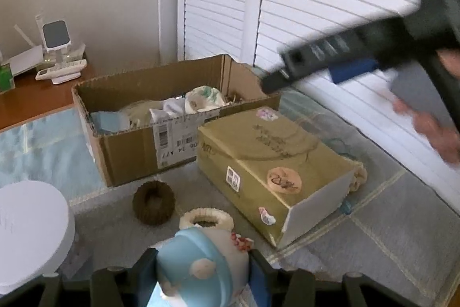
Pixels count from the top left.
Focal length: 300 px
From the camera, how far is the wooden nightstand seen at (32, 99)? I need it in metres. 0.581 m, roughly.
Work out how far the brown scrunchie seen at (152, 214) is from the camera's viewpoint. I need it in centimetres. Maybe 26.9 cm.
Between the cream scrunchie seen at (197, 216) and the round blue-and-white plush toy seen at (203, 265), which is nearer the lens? Pretty sure it's the round blue-and-white plush toy.
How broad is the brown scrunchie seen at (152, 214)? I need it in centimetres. I'd estimate 4.1 cm.
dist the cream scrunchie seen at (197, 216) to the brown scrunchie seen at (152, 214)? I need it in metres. The distance is about 0.041 m.
